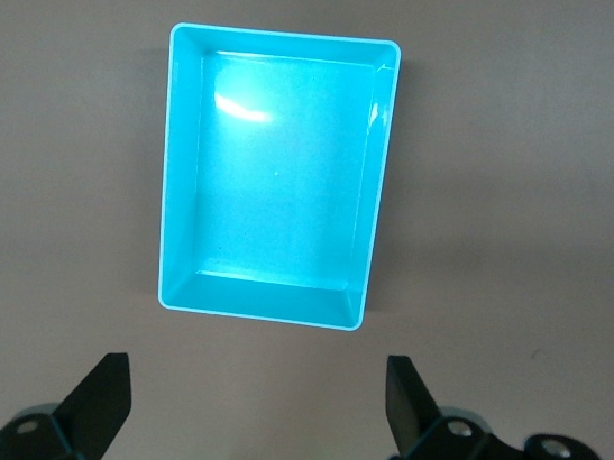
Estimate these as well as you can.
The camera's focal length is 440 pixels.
In the left-right direction, the blue container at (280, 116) is displaced from the claw by 0.3 cm right.
In the wrist view, the vertical jog that puts the tool tip in line with the blue container is 15.5 cm up.
Only counting the approach direction, the blue container is forward of the fingertip plane by 41.1 cm.
